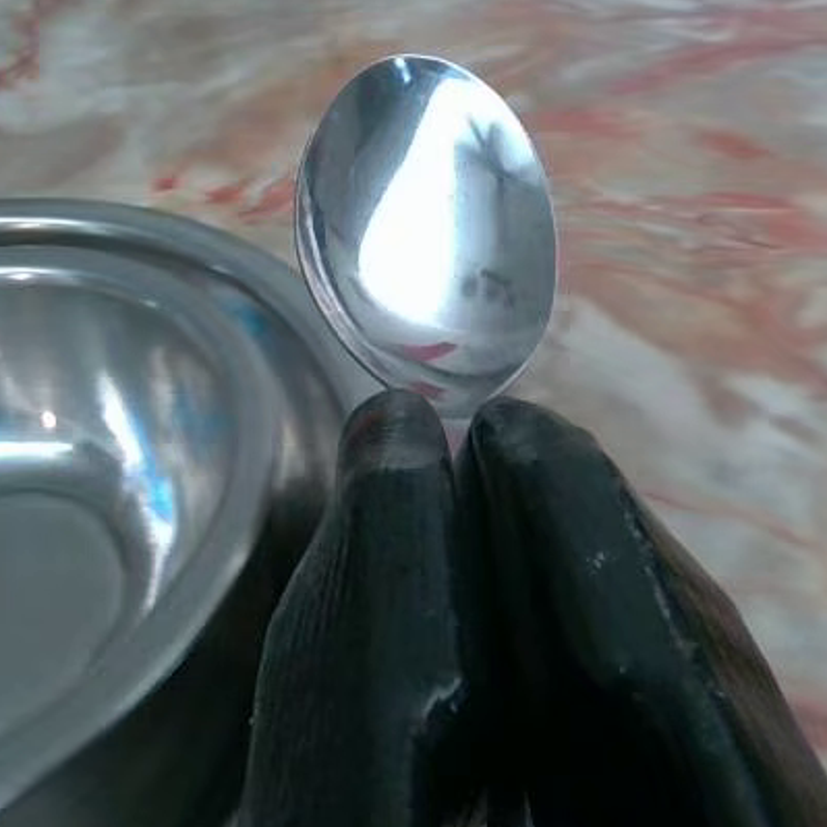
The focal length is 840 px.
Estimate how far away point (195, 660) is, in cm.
9.5
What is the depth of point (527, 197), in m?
0.134
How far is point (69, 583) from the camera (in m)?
0.136
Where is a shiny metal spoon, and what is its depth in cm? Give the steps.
Location: (423, 195)
Opposite edges: (321, 120), (540, 339)
Size in the image = √((540 − 321)² + (339 − 120)²) = 310 px
Physical size ≈ 5.0 cm
Depth = focal length × physical size ÷ size in the image = 840 × 5.0 ÷ 310 = 13.5 cm
